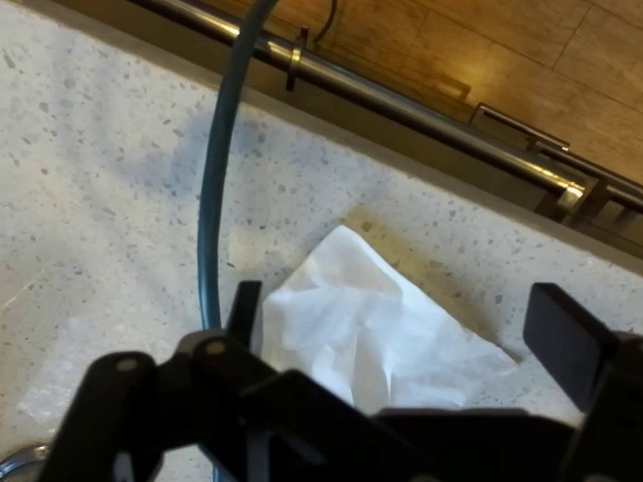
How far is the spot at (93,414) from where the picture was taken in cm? 8.9
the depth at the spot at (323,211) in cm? 21.6
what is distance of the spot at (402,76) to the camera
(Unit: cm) 106.1
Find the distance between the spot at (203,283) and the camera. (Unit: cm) 19.9
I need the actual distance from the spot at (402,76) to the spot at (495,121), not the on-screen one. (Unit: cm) 31.1
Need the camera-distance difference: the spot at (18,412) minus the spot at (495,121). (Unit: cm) -55.1
